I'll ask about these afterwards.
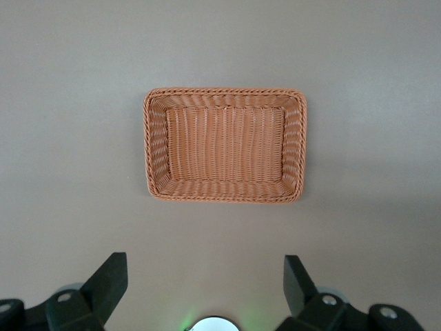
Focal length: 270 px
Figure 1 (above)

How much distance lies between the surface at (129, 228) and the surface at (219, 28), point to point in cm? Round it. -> 53
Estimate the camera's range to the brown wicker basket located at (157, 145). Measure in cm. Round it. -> 61
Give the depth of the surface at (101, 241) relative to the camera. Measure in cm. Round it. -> 70
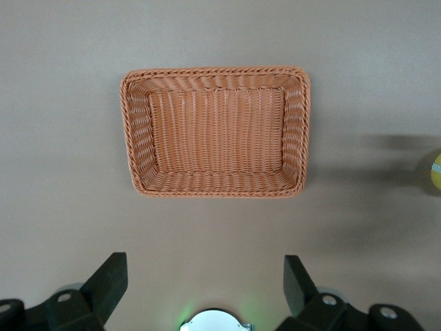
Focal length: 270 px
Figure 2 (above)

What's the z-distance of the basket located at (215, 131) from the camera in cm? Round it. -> 56
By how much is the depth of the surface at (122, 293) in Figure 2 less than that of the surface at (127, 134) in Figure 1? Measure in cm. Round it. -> 50
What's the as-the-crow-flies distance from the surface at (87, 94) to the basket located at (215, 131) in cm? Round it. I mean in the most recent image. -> 28
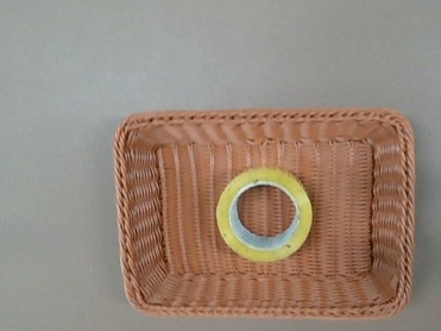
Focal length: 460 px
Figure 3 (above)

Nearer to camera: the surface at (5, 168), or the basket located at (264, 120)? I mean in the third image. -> basket located at (264, 120)
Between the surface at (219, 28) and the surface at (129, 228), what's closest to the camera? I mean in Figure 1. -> surface at (219, 28)
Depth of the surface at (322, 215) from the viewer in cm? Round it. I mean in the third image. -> 58
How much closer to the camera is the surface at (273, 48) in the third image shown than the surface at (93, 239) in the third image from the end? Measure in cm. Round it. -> 12
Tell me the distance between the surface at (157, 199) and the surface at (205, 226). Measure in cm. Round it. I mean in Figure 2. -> 13
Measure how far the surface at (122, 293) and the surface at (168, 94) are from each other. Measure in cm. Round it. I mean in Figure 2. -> 46
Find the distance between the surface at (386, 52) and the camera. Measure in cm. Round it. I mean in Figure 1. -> 58
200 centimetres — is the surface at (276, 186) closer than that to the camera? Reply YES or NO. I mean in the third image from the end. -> YES
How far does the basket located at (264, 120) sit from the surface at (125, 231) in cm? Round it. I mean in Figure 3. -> 21
